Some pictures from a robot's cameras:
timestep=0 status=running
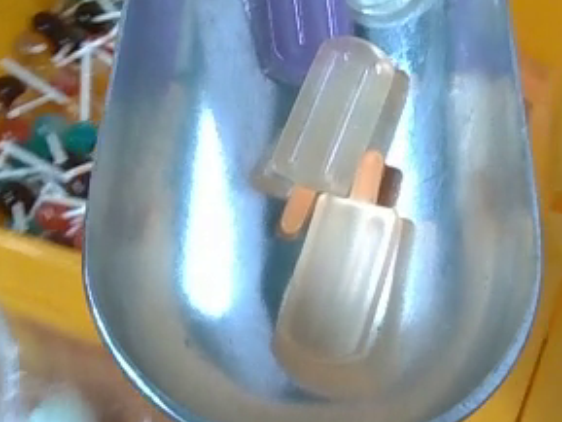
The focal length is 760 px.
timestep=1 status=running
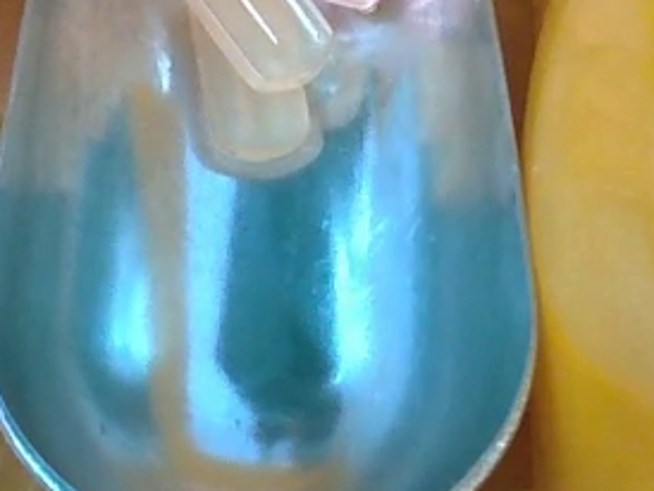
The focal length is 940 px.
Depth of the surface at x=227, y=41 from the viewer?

12.1 cm

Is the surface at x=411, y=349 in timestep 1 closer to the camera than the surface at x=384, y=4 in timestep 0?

yes

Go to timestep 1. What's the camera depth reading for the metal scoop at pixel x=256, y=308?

11.0 cm

